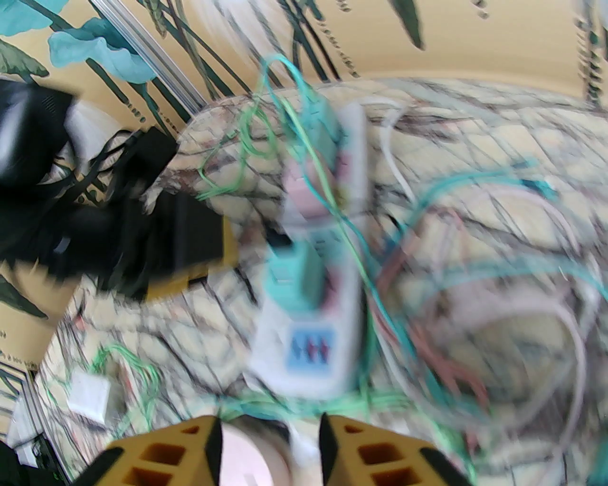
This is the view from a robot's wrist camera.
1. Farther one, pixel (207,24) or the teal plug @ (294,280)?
pixel (207,24)
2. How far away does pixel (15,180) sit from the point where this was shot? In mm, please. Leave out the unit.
137
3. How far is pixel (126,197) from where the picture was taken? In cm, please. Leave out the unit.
19.4
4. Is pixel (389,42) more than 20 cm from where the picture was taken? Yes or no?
Yes
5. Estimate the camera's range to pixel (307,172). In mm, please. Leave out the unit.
238
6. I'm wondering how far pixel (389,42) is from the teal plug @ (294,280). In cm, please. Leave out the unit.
37.2
